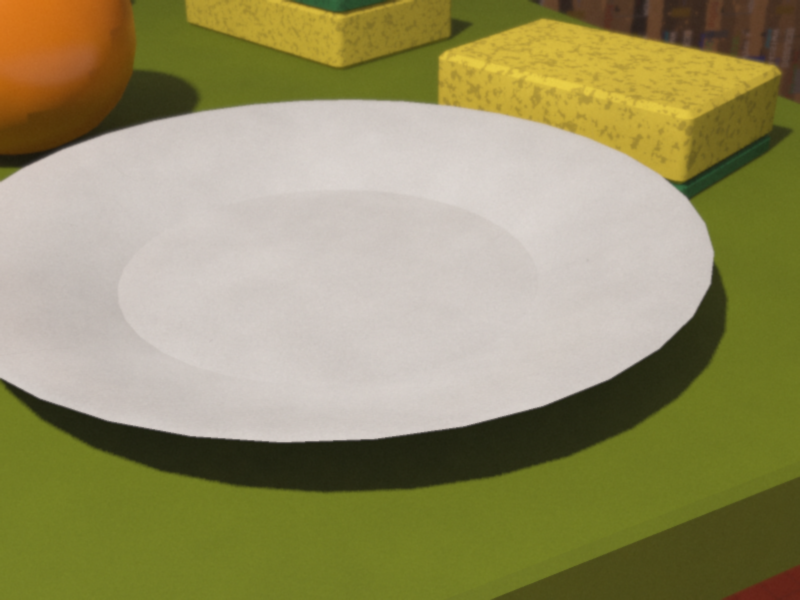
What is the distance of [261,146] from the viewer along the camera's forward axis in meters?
0.346

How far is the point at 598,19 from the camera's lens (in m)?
2.767

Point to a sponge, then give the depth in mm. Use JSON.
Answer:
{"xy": [622, 95], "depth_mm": 335}

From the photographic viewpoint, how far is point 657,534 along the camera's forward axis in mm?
207

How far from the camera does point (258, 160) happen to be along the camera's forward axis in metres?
0.342

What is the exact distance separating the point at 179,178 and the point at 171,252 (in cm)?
3.9

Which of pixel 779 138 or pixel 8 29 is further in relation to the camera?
pixel 779 138

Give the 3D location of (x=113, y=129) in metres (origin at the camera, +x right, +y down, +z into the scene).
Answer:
(-0.103, -0.062, 0.396)

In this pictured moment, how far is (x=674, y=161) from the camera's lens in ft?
1.081

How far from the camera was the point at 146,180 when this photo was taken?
12.77 inches

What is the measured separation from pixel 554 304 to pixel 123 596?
0.126 m

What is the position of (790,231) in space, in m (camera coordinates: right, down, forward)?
(0.113, -0.020, 0.319)

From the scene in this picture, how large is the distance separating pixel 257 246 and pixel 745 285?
0.131 metres

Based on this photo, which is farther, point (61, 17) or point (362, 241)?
point (61, 17)

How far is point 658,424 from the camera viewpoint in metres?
0.234

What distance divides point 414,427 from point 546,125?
6.60 inches

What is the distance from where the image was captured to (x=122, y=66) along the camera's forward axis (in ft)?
1.186

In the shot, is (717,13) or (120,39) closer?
(120,39)
